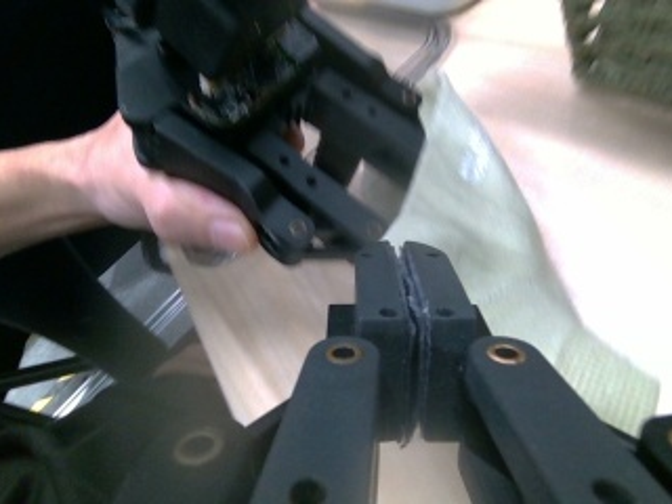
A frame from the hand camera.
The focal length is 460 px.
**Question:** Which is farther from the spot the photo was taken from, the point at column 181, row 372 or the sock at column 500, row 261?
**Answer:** The point at column 181, row 372

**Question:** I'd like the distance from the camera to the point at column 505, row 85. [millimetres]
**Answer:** Roughly 211 millimetres

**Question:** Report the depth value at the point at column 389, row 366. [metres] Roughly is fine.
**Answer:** Roughly 0.08 metres

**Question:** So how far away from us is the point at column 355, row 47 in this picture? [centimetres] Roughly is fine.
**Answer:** Roughly 16 centimetres

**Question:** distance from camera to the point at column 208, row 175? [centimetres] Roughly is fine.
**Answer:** Roughly 13 centimetres

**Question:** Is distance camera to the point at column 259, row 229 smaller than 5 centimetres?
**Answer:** No

